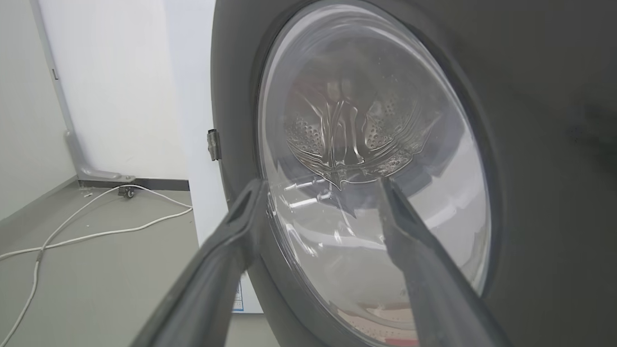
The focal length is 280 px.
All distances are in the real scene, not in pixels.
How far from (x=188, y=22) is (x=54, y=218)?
3.279 feet

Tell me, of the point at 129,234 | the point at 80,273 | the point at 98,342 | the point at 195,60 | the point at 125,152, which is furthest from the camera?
the point at 125,152

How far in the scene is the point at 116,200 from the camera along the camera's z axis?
1.095 metres

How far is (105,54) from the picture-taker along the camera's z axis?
0.931 m

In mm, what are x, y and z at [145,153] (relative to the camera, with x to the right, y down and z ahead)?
(-630, -76, 1107)

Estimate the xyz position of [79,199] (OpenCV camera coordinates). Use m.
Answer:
(-0.866, 0.100, 1.081)

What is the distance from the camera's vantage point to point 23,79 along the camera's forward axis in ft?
2.780

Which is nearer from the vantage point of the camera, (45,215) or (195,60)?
(195,60)

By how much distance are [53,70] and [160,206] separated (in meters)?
0.577

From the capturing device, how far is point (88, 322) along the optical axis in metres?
0.654

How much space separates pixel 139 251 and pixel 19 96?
59.1cm

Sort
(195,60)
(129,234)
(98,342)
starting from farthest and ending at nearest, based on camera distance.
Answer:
(129,234), (98,342), (195,60)

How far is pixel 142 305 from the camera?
0.700 m

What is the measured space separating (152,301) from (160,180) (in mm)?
588

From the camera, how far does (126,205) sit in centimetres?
107.2

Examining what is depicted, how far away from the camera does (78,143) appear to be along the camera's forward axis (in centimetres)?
107.9

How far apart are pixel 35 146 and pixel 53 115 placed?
0.404 feet

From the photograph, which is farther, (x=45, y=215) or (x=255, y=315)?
(x=45, y=215)

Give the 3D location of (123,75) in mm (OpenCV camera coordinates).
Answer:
(-629, -335, 962)

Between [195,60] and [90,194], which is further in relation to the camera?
[90,194]

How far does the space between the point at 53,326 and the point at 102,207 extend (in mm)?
501

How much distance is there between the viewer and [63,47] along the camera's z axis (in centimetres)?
92.0

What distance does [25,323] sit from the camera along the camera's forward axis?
64.0cm
